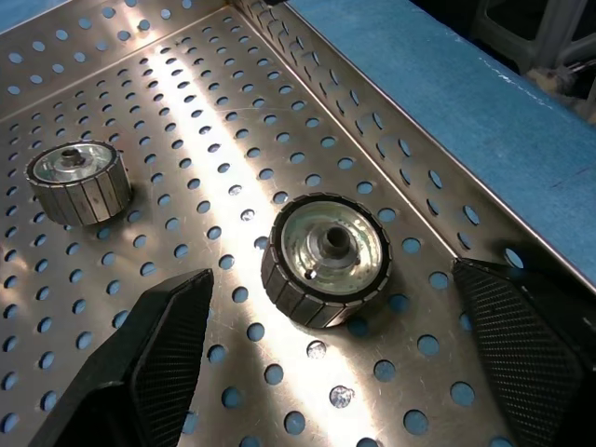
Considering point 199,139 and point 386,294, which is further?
point 199,139

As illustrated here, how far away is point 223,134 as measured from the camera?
17.0 cm

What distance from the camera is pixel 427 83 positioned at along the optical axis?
0.174 meters

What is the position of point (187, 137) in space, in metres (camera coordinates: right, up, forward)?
(-0.052, 0.042, 0.173)

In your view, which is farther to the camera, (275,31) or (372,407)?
(275,31)

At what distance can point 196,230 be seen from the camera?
0.143 m

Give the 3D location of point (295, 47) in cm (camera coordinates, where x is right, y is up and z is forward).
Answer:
(-0.1, 8.3, 16.9)

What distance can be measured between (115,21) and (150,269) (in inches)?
6.50

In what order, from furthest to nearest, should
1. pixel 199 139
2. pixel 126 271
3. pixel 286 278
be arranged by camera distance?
1. pixel 199 139
2. pixel 126 271
3. pixel 286 278

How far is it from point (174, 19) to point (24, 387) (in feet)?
0.687

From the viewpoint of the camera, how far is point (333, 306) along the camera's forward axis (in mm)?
99

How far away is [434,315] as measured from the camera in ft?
0.368

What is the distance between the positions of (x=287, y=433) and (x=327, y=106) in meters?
0.131

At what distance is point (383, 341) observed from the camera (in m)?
0.111

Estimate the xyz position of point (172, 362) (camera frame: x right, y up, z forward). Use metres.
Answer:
(-0.025, -0.027, 0.073)

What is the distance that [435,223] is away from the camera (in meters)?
0.126

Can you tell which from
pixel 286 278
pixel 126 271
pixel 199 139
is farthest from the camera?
pixel 199 139

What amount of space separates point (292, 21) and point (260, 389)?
0.483ft

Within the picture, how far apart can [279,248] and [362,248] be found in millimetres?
24

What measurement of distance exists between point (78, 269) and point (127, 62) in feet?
0.457

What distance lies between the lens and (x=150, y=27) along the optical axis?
0.222 m

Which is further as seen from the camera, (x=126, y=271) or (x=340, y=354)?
(x=126, y=271)

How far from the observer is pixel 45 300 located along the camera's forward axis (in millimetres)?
136
